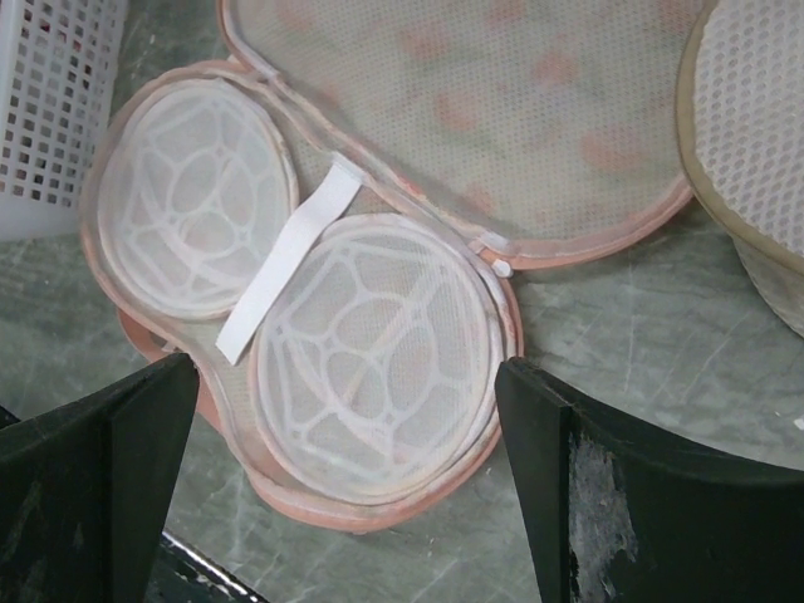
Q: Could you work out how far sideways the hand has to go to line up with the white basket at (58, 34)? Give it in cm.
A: Estimate: 19.2 cm left.
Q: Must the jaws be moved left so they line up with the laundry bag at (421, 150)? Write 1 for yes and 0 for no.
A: 0
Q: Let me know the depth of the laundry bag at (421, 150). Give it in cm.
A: That's 30.3 cm.
